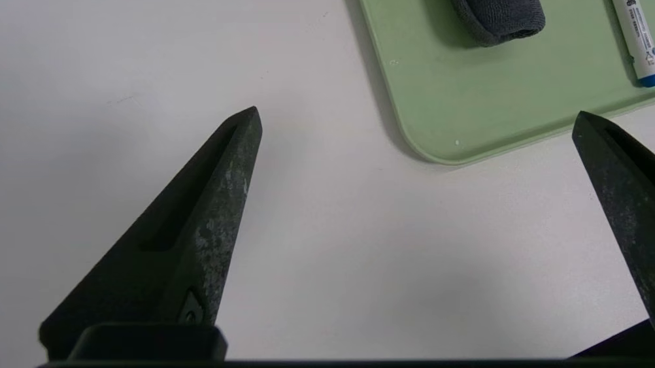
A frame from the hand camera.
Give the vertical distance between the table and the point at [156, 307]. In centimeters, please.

around 18.5 cm

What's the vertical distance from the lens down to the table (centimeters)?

around 25.9 cm

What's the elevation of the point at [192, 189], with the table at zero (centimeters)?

around 16.1 cm

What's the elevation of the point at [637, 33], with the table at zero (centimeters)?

around 1.6 cm

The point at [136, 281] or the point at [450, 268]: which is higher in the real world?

the point at [136, 281]

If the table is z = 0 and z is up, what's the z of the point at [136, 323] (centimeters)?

around 18.9 cm

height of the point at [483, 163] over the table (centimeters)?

around 0.0 cm

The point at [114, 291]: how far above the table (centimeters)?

around 18.1 cm

